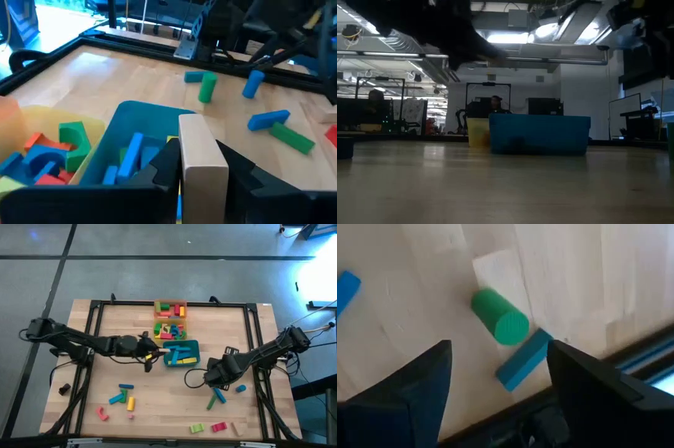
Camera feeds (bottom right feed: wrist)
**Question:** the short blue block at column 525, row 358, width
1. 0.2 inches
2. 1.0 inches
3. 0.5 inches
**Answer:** 2

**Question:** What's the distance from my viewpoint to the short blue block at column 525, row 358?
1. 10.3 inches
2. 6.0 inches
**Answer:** 1

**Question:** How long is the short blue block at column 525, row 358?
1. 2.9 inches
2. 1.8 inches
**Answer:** 1

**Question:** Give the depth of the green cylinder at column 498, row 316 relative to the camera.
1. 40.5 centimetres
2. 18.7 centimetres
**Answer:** 2

